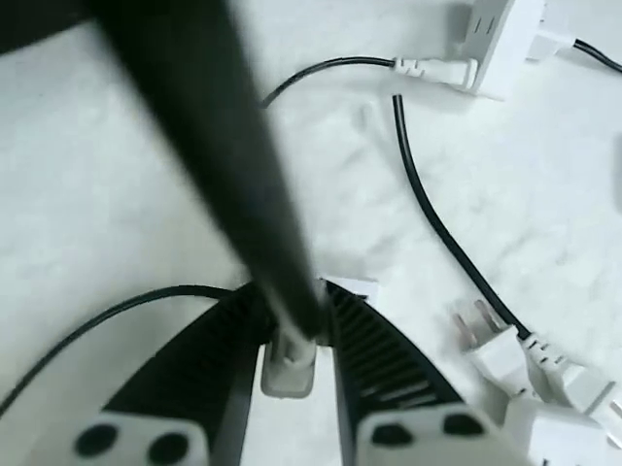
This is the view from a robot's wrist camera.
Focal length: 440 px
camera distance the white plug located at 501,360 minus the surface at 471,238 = -0.029 m
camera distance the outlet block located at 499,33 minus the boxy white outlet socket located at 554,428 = 0.043 m
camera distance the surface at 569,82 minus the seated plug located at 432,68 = 0.034 m
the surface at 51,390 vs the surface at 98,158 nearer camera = the surface at 51,390
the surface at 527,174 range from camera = 0.224 m
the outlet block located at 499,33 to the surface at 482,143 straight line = 0.052 m
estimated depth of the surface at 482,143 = 0.227 m
